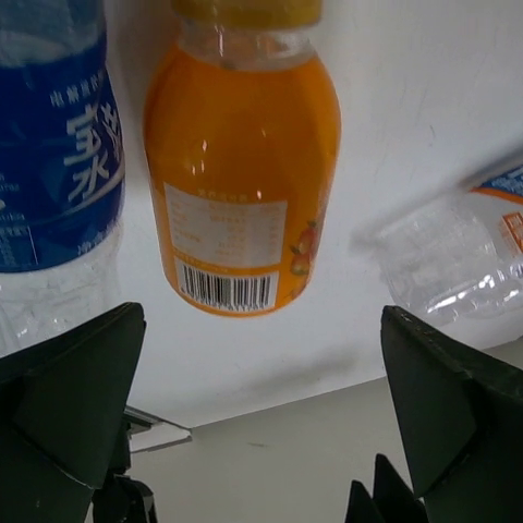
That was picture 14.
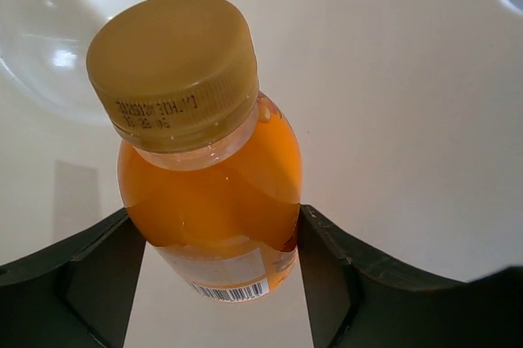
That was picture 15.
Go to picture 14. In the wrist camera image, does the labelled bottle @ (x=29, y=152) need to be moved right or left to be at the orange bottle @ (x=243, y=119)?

Right

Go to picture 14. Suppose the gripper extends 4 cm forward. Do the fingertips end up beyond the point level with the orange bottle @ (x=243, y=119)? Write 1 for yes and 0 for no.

1

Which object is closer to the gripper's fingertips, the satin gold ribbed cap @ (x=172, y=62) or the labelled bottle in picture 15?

The labelled bottle

